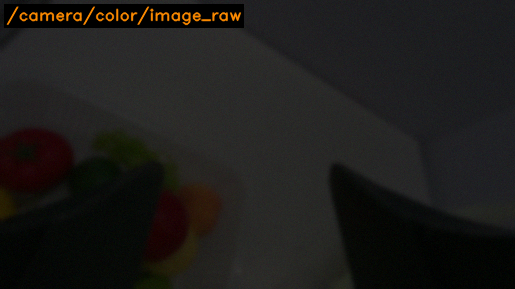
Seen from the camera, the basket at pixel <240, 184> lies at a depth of 17 inches.
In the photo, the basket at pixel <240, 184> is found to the left of the gripper.
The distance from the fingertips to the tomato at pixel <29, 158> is 12 inches.
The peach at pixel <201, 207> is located 11 inches from the end effector's fingertips.
